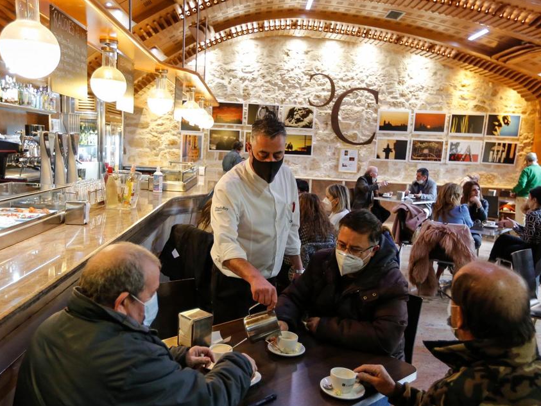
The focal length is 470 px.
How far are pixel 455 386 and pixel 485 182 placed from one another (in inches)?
476

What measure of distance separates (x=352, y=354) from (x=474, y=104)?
37.8 feet

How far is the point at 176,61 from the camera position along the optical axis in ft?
33.6

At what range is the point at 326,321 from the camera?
2.24m

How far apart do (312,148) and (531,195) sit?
6805mm

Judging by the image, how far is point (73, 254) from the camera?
2.40 meters

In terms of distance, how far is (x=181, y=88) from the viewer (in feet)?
22.8

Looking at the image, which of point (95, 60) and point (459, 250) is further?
point (95, 60)

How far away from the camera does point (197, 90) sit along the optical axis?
8.03 m

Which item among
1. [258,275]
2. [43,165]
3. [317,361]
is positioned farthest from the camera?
[43,165]

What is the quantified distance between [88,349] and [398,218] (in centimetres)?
657

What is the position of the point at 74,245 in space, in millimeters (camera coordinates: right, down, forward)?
(-1099, 240, 2602)

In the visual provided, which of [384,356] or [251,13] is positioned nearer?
[384,356]

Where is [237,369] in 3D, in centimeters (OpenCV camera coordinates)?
(-12, 57, 160)

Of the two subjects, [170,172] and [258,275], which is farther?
[170,172]

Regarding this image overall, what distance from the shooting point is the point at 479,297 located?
1392mm

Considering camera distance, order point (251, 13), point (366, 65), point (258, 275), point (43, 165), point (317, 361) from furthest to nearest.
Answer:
point (366, 65), point (251, 13), point (43, 165), point (258, 275), point (317, 361)

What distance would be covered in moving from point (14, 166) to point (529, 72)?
10.3 meters

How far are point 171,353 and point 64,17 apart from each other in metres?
2.68

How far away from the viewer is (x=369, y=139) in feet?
39.4

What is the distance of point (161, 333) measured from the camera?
8.70 ft

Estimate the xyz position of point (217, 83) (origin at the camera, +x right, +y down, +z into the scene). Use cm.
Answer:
(-129, -290, 1149)

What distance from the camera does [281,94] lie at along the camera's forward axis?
1168 cm
